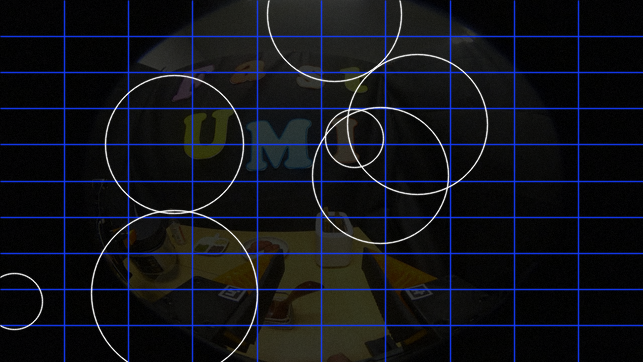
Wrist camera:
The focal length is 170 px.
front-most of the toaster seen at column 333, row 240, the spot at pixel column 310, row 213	the toaster seen at column 333, row 240
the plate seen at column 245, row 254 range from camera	52.5 cm
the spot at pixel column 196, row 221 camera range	74.0 cm
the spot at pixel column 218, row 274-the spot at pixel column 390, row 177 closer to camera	the spot at pixel column 218, row 274
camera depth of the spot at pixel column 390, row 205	97.1 cm
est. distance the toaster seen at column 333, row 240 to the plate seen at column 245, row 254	36.4 cm
